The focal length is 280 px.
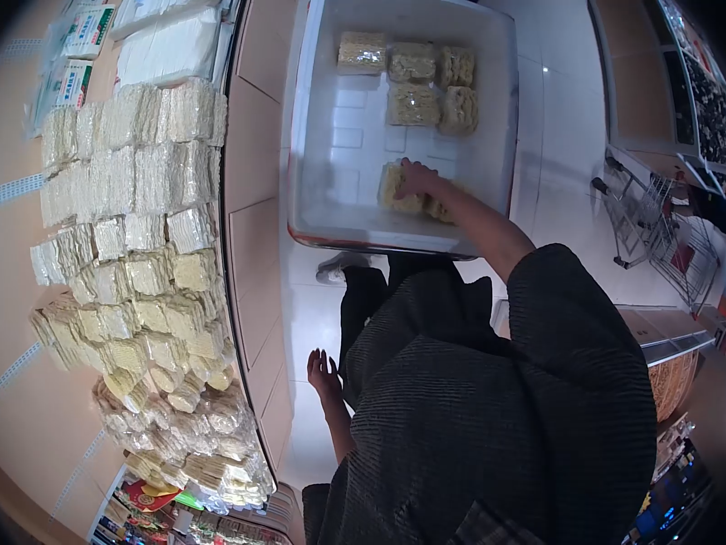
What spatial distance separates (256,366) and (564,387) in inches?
49.65

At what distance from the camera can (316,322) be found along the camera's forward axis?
1660mm

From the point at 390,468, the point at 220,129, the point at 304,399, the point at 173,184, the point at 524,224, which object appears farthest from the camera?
the point at 304,399

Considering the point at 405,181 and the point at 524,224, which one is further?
the point at 524,224

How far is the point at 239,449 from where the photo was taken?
0.922 meters

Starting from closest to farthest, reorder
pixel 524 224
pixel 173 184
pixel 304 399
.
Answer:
1. pixel 173 184
2. pixel 524 224
3. pixel 304 399

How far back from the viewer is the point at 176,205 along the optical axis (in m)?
0.558

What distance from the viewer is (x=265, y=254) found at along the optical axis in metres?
1.223

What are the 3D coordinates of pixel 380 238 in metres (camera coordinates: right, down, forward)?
(0.033, -0.067, 0.536)

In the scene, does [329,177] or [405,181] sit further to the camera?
[329,177]

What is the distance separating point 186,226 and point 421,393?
2.295 feet

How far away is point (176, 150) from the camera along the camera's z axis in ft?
1.650

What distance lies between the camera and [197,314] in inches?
27.46

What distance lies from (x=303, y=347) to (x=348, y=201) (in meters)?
1.249

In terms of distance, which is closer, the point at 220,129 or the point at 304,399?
the point at 220,129

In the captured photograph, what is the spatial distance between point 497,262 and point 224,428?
1097mm

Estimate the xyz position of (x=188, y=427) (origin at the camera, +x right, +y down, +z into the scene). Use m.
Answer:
(-0.659, 0.581, 0.780)

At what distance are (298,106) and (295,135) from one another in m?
0.059

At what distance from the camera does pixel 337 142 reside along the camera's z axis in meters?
0.723

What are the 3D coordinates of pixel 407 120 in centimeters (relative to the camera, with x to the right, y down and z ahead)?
(11.5, -38.8, 62.9)

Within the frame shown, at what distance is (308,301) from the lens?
162.2 centimetres

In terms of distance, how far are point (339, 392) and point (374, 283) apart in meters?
0.657

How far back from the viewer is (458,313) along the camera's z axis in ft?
1.515
